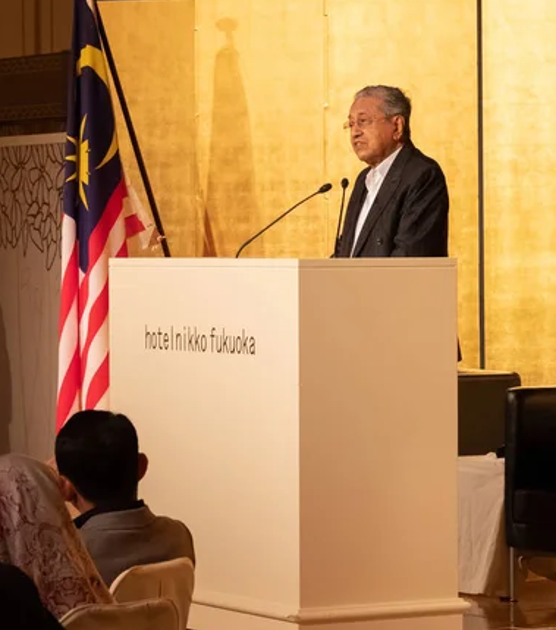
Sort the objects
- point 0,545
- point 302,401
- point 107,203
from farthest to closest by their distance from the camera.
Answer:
1. point 107,203
2. point 302,401
3. point 0,545

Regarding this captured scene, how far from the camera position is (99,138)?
47.8 feet

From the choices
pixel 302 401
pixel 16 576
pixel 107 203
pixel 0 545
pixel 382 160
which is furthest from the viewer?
pixel 107 203

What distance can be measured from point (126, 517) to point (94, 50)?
740 centimetres

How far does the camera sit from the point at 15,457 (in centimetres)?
580

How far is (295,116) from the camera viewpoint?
17.1 m

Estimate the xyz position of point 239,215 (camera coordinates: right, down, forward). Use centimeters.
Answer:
(-18, -47, 1726)

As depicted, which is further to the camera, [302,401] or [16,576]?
[302,401]

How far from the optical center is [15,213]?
1864 cm

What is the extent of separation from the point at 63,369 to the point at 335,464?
179 inches

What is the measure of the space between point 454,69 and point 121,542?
8.17 metres

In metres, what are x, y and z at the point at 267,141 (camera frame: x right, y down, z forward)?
(-0.05, -0.82, 17.19)

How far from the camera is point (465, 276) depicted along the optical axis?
15580 millimetres

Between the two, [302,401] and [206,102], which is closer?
[302,401]

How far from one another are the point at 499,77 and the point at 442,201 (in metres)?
3.37

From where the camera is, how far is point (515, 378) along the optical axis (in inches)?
520

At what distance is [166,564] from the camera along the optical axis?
6.55m

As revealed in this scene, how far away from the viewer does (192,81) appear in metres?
18.3

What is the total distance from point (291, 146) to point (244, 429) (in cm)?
760

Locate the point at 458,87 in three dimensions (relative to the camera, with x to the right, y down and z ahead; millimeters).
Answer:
(761, -959, 15369)

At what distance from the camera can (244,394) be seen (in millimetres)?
9534

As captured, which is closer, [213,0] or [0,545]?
[0,545]

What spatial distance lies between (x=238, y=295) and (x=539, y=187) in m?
5.31
